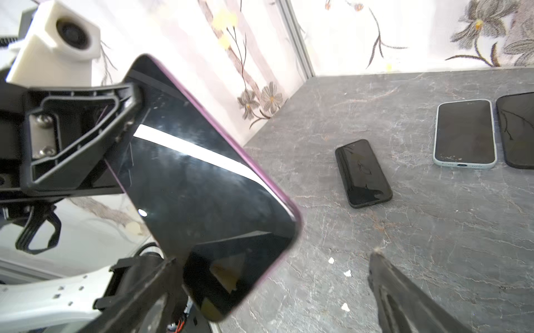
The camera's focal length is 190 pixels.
If the purple phone @ 221,219 is struck on the side facing away from the black-cased phone @ 366,184, which way does it get knocked from the camera's view, left or right?
1) left
2) right
2

If a portrait-mode effect kept the foreground crisp and blurred the background, which of the black-cased phone @ 366,184 or the purple phone @ 221,219 would end up sharper?
1) the black-cased phone
2) the purple phone
2

Which of the gripper's sides, left or right, faces away from the black-cased phone @ 366,184 from the wrist camera's view?
1) right
2) left
2

